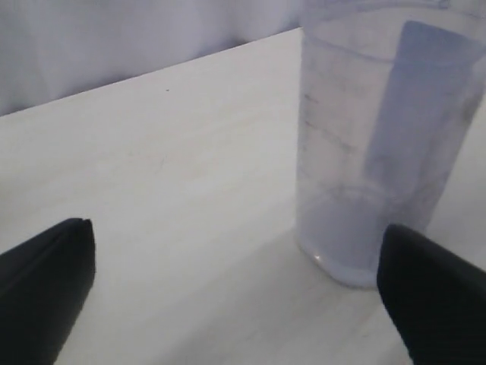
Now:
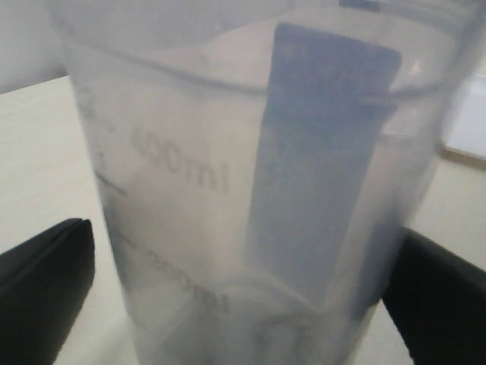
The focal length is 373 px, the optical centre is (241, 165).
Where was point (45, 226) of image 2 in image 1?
[232, 147]
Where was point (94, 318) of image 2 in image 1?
[263, 198]
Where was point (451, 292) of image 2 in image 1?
on the gripper
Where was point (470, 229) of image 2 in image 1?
out of view
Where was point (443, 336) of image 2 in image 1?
on the gripper
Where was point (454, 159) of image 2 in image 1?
out of view
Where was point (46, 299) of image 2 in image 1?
on the gripper
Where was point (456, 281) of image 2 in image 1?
on the gripper
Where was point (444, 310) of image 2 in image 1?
on the gripper
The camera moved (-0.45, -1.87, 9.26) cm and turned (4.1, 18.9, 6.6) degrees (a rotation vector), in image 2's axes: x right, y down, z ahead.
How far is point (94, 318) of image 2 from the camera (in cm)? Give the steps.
Same point in image 1: (263, 198)
Lens distortion: small
Corrected for the turn = (263, 198) rotated by (-4.1, -18.9, -6.6) degrees = (143, 231)
Parallax in y = 231 − 318 = -87 px
Pixels from centre = 231 − 165 = 66 px
Depth = (focal length × move down − pixels from centre × move ahead) ÷ parallax = (373 × (-1.87) − 66 × 9.26) ÷ (-87) = (-697.51 − 611.16) ÷ (-87) = -1308.67 ÷ (-87) = 15.0 cm
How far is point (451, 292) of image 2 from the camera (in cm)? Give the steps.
Same point in image 1: it moves with the camera, so can't triangulate
Depth by eye ≈ 8.5 cm
